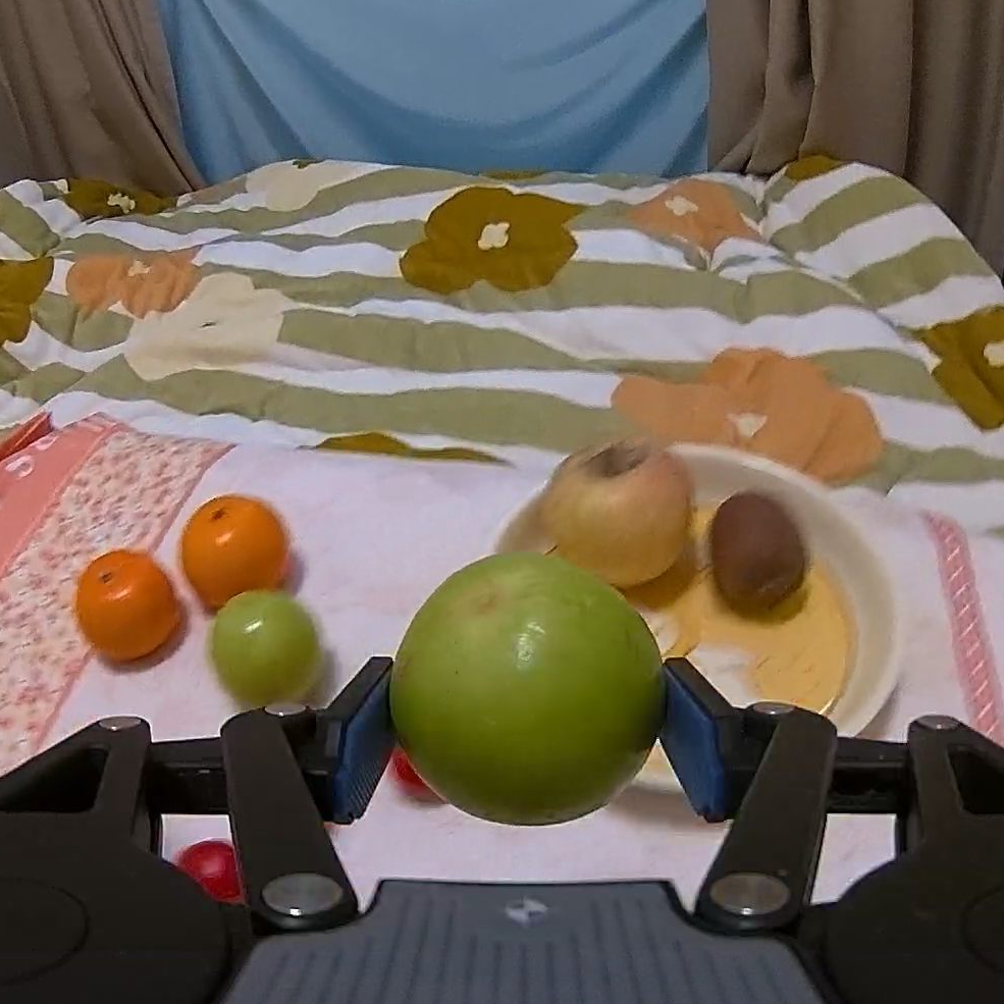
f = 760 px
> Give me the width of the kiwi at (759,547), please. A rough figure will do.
Just about 49 mm.
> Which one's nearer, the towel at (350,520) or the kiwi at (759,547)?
The kiwi, by the look of it.
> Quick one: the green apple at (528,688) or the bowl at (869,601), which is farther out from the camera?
It's the bowl.
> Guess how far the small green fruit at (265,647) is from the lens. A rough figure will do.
Looks like 307 mm.
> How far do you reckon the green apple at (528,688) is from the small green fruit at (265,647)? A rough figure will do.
roughly 226 mm
